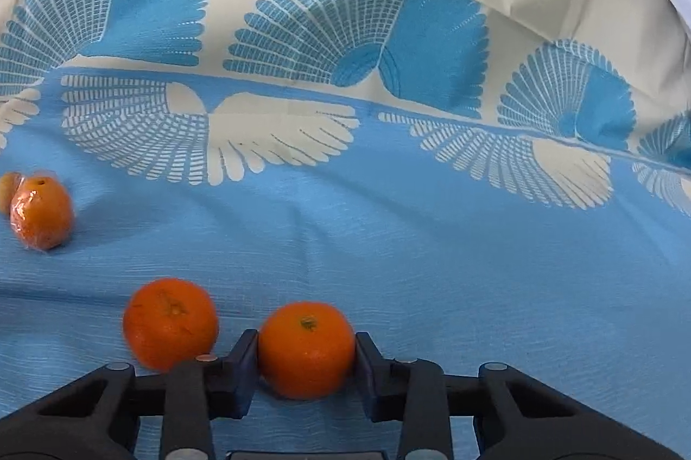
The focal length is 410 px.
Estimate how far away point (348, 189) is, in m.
0.250
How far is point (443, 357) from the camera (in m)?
0.158
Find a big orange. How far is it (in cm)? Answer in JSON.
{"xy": [306, 342], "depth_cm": 11.8}
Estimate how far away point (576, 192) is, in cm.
30.1
